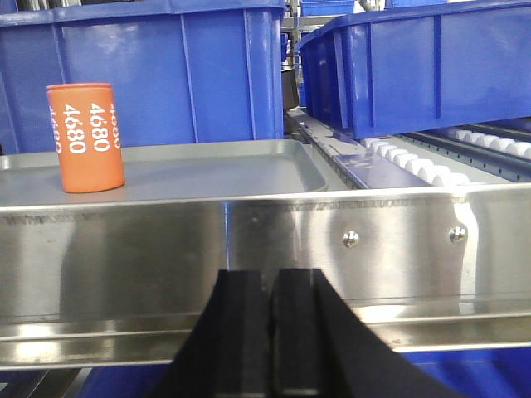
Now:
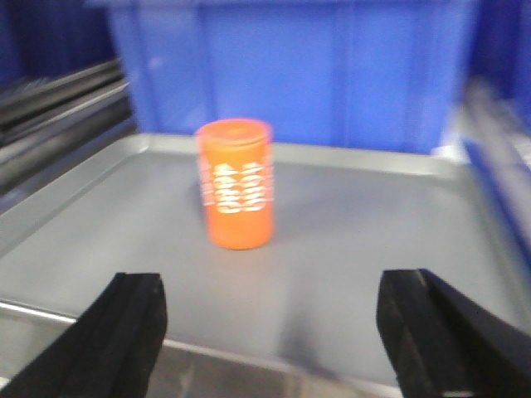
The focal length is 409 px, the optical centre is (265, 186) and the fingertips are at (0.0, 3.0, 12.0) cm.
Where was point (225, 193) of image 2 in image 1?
[70, 133]
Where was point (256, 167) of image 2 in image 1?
[99, 109]
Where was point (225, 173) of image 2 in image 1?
[69, 113]
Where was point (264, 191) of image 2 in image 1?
[107, 134]
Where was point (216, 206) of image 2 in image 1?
[65, 149]
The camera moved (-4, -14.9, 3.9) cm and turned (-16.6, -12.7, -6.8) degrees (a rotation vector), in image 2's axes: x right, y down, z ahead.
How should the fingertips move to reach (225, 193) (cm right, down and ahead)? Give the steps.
Same point in image 1: (70, 133)
Lens distortion: small
With the camera's turn undone = (70, 133) rotated by (16.6, 12.7, 6.8) degrees = (175, -5)
Shift in y = -5 − 193 = -198 px
Pixels from centre = -5 − 186 = -191 px
Depth = (focal length × move down − pixels from centre × move ahead) ÷ shift = (409 × (-14.9) − (-191) × 3.9) ÷ (-198) = (-6094.1 − (-744.9)) ÷ (-198) = -5349.2 ÷ (-198) = 27.0 cm
Right of the camera = (x − centre x) × depth ÷ focal length = (225 − 265) × 27.0 ÷ 409 = -2.6 cm
Down from the camera = (y − centre y) × depth ÷ focal length = (193 − 186) × 27.0 ÷ 409 = 0.5 cm
From the fingertips = (right, down, depth) − fingertips = (-2.6, 0.5, 27.0) − (0.0, 3.0, 12.0) = (-2.6, -2.5, 15.0) cm
Between the fingers? no
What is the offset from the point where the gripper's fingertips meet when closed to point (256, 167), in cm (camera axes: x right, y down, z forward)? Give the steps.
Same point in image 1: (99, 109)
Lens distortion: small
With the camera's turn undone = (99, 109) rotated by (16.6, 12.7, 6.8) degrees = (204, -31)
Shift in y = -31 − 167 = -198 px
Pixels from centre = -31 − 186 = -217 px
Depth = (focal length × move down − pixels from centre × move ahead) ÷ shift = (409 × (-14.9) − (-217) × 3.9) ÷ (-198) = (-6094.1 − (-846.3)) ÷ (-198) = -5247.8 ÷ (-198) = 26.5 cm
Right of the camera = (x − centre x) × depth ÷ focal length = (256 − 265) × 26.5 ÷ 409 = -0.6 cm
Down from the camera = (y − centre y) × depth ÷ focal length = (167 − 186) × 26.5 ÷ 409 = -1.2 cm
From the fingertips = (right, down, depth) − fingertips = (-0.6, -1.2, 26.5) − (0.0, 3.0, 12.0) = (-0.6, -4.2, 14.5) cm
Between the fingers? no
